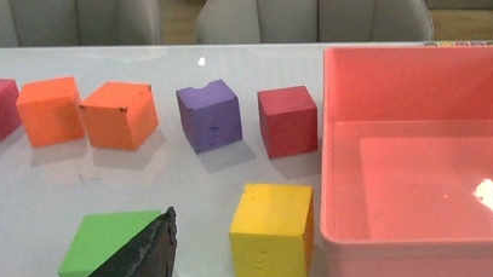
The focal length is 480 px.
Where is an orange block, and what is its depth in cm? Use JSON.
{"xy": [118, 113], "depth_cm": 55.7}
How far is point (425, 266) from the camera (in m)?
0.321
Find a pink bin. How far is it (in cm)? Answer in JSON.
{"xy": [463, 163], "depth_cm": 54.9}
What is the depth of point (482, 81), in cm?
60.2
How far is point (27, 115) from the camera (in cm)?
57.0
